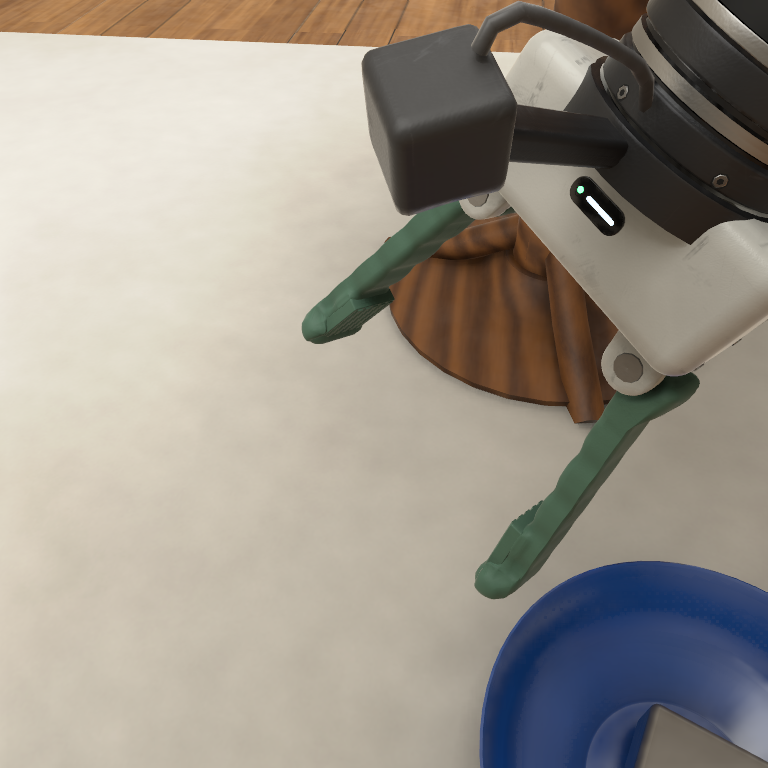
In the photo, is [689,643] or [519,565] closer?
[519,565]

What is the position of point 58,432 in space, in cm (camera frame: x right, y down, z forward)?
(-37.2, 5.5, 72.2)

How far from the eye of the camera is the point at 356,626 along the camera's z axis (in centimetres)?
56.2

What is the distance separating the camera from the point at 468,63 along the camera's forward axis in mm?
114

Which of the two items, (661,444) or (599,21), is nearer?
(599,21)

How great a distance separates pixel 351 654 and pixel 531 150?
1.647 ft

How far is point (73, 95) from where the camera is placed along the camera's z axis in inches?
54.06

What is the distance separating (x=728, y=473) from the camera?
0.666m

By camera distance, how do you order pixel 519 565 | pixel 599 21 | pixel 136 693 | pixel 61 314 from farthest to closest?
pixel 61 314
pixel 599 21
pixel 136 693
pixel 519 565

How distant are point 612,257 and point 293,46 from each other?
1.617 m

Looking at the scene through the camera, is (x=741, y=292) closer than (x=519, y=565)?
Yes

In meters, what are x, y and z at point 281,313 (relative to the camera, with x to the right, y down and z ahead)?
(-0.139, -0.096, 0.859)

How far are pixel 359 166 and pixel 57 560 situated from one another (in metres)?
0.814

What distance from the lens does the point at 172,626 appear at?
56.5 cm

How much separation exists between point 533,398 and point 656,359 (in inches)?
22.40

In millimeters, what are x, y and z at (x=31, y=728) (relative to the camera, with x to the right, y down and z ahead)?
(-285, 278, 510)

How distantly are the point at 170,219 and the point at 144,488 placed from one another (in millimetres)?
529

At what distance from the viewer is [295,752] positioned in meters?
0.494

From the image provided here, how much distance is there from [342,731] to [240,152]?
1007mm

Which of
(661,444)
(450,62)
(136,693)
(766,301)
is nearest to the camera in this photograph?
(450,62)

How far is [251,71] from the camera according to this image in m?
1.448

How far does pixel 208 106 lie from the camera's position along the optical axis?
4.335 feet

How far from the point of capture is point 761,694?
1.630 ft
